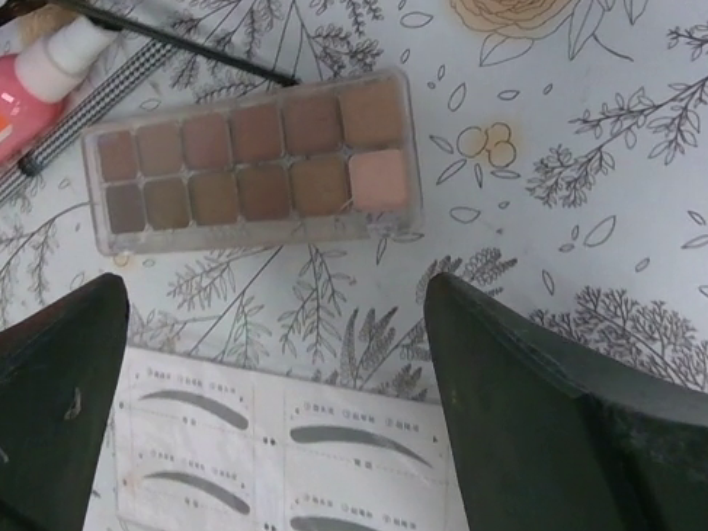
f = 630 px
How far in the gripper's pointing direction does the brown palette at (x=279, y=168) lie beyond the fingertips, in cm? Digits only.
6.9
